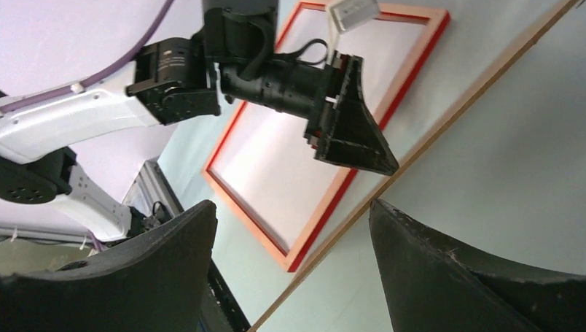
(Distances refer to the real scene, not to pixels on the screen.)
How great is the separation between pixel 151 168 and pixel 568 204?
2.971 feet

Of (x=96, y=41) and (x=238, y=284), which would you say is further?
(x=96, y=41)

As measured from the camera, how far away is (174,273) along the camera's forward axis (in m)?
0.095

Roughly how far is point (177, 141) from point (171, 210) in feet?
0.656

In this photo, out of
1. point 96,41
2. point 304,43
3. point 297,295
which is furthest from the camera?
point 96,41

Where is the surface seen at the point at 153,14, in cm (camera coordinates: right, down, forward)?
(-33.9, -36.8, 75.7)

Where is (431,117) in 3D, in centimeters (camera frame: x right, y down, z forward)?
(18.5, -6.5, 41.7)

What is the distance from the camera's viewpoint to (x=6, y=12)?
24.18 inches

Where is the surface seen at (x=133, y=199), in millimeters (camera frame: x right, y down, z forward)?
(-469, 98, 913)

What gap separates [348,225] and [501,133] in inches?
8.65

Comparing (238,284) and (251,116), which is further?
(251,116)

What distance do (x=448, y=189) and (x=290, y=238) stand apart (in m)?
0.249

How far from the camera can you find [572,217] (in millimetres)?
296

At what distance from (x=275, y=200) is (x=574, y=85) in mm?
425

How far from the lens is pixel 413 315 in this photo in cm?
9.3

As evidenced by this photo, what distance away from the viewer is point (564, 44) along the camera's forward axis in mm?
342

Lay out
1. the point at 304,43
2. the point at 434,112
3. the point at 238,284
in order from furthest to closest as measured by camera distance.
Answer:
the point at 304,43, the point at 238,284, the point at 434,112

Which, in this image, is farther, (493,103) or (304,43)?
(304,43)

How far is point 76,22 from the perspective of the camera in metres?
0.682

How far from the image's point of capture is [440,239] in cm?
9.2

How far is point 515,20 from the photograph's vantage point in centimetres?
38.2

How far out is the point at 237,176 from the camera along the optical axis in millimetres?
638

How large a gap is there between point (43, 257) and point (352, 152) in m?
0.960
